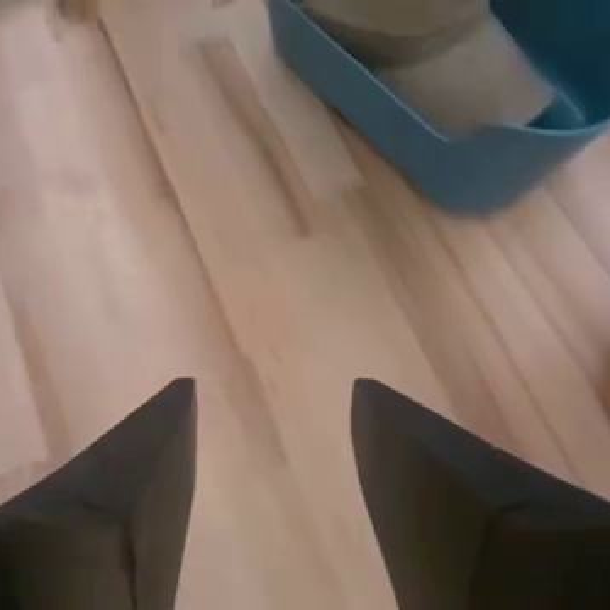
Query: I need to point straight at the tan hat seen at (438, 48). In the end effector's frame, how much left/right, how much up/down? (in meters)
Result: The gripper should go 0.133 meters right and 0.092 meters up.
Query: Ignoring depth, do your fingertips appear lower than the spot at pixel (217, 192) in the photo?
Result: Yes.
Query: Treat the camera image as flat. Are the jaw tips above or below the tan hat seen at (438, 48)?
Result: The jaw tips appear below the tan hat seen at (438, 48) in the camera image.
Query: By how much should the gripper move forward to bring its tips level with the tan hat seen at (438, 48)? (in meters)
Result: Roughly 0.320 meters.
